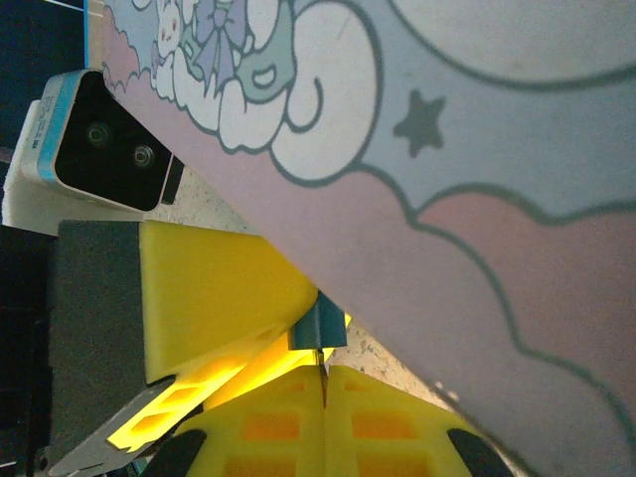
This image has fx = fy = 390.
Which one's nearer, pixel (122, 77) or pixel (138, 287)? Pixel (138, 287)
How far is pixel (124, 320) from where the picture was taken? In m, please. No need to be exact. 0.08 m
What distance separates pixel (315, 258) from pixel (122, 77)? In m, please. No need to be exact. 0.09 m
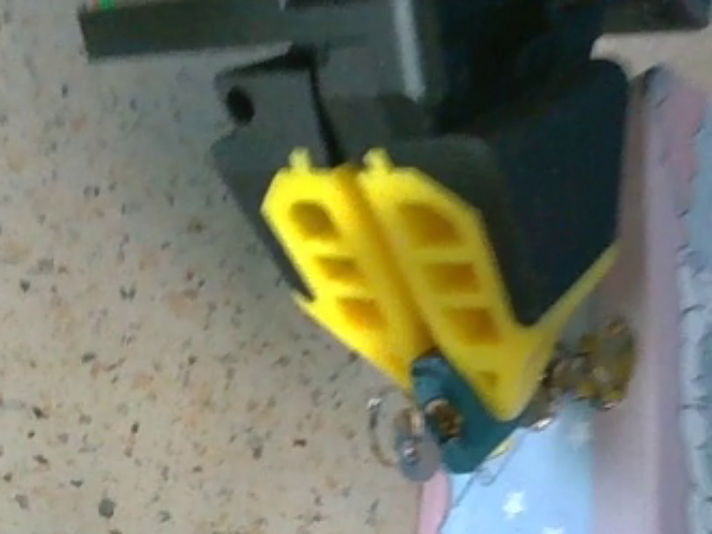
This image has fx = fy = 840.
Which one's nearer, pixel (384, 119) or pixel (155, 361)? Pixel (384, 119)
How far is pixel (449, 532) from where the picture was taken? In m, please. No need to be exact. 0.20 m
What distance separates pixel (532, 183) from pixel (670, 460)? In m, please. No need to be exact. 0.07 m
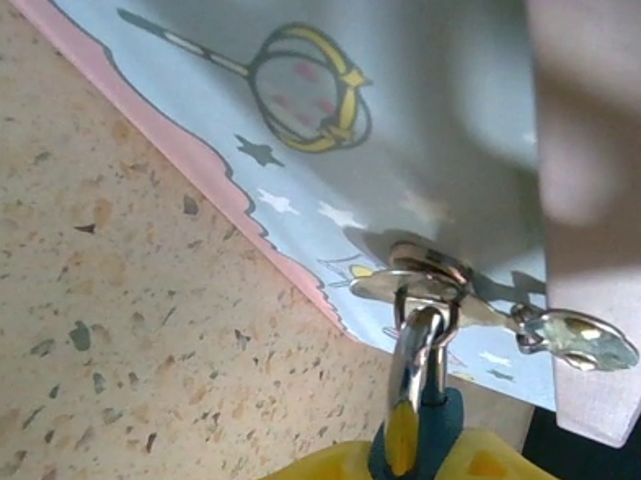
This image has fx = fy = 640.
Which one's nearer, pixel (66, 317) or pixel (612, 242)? Pixel (612, 242)
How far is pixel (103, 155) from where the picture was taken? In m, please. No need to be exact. 0.09 m
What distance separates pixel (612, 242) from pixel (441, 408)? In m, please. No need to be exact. 0.04 m
